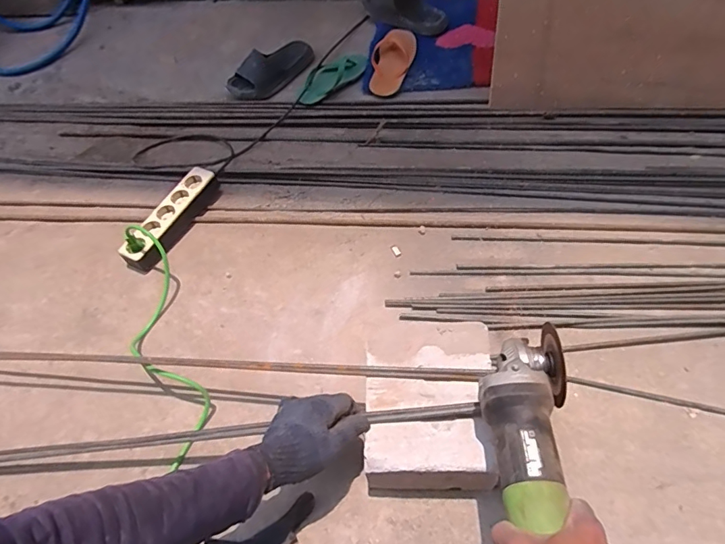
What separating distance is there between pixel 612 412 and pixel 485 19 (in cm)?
115.8

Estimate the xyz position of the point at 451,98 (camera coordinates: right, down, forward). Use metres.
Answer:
(0.227, -0.441, 1.166)

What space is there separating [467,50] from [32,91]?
1333 millimetres

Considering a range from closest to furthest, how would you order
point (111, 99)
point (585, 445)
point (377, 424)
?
point (377, 424) < point (585, 445) < point (111, 99)

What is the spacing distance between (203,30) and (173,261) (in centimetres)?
88.7

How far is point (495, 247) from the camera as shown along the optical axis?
2.806 feet

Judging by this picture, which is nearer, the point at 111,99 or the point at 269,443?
the point at 269,443

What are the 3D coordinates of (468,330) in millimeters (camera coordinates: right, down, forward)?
(147, 81, 642)

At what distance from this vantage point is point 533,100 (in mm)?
1118

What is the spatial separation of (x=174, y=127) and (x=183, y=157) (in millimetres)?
164

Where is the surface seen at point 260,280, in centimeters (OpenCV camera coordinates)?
(-19.1, 1.6, 85.9)

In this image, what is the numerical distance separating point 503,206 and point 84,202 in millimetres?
934

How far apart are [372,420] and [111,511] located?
0.294m

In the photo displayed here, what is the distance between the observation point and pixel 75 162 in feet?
3.840

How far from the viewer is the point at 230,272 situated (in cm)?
88.1

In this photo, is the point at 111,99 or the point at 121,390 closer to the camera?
the point at 121,390

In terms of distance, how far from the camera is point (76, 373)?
0.779 metres

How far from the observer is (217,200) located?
39.45 inches

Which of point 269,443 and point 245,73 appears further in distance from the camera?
point 245,73

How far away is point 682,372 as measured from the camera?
2.228 feet

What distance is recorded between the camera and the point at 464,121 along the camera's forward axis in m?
1.110

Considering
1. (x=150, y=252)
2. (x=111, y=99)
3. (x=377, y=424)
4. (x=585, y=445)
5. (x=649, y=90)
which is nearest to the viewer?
(x=377, y=424)

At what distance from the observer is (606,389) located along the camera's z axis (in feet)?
2.206
